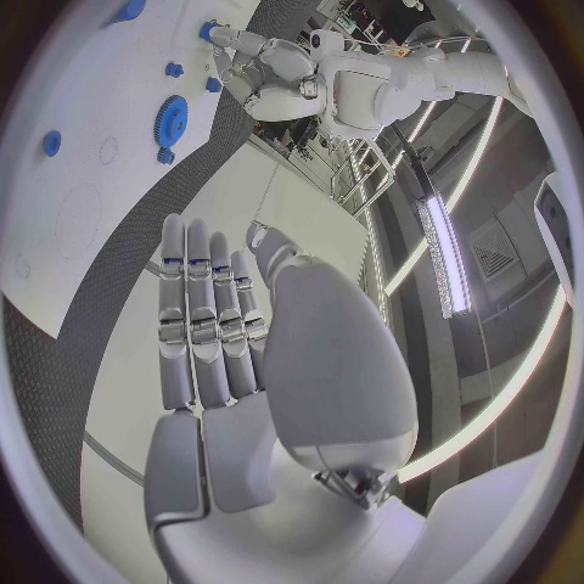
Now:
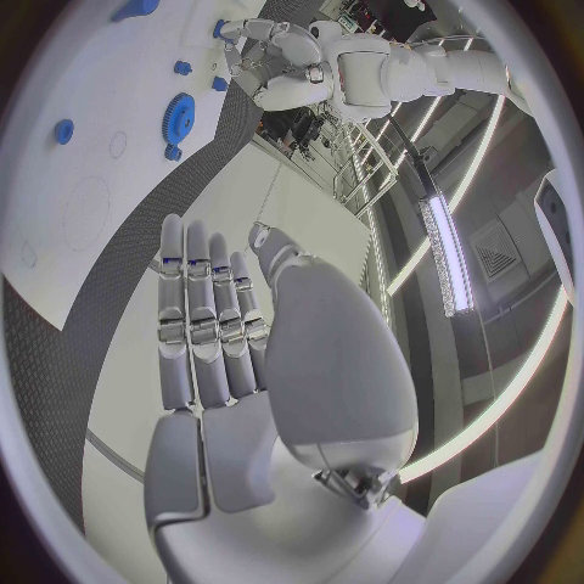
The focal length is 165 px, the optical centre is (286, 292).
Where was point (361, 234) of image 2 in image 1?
[359, 234]
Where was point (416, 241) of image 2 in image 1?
[414, 241]
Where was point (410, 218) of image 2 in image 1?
[408, 218]
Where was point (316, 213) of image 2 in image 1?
[314, 213]
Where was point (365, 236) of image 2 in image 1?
[363, 236]
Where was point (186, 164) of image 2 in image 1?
[180, 167]
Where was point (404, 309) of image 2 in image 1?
[402, 309]
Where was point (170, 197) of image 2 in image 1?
[165, 200]
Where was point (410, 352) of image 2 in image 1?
[408, 351]
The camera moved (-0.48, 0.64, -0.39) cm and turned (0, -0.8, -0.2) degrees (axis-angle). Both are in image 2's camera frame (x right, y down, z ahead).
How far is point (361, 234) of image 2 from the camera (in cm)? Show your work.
Match in image 1: (359, 234)
Lens distortion: too large to triangulate
Depth: about 126.0 cm
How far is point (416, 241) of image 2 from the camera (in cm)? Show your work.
Match in image 1: (414, 241)
Lens distortion: too large to triangulate
Depth: about 209.1 cm
